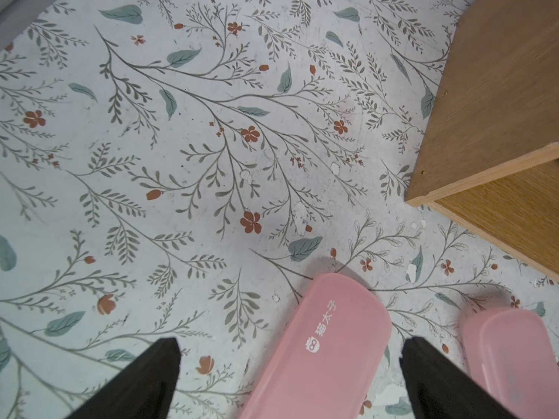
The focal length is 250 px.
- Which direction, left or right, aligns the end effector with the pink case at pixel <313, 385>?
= right
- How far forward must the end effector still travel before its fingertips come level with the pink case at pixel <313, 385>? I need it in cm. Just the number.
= 4
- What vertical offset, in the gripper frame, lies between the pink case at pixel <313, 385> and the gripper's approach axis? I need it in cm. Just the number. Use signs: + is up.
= -10
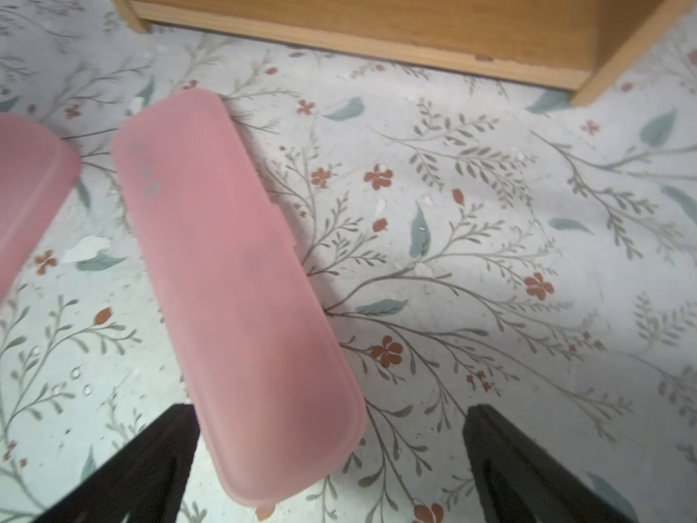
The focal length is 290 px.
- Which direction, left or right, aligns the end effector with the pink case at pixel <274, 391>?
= left
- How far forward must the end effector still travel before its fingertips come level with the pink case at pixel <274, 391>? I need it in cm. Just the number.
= 4
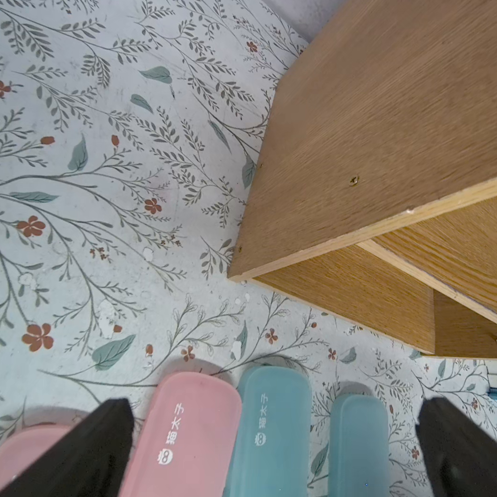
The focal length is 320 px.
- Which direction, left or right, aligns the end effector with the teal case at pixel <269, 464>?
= left
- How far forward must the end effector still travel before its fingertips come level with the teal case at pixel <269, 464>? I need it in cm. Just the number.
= 10
